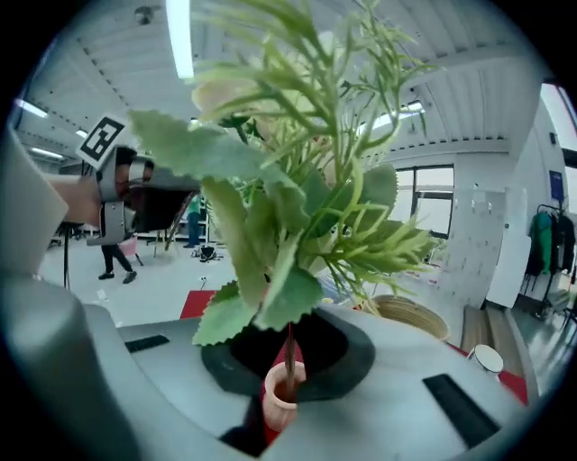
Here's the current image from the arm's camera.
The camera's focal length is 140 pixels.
spatial distance the surface at (399, 182) to the surface at (375, 131) (feet):
4.8
closer: the surface at (375, 131) or the surface at (399, 182):
surface at (375, 131)
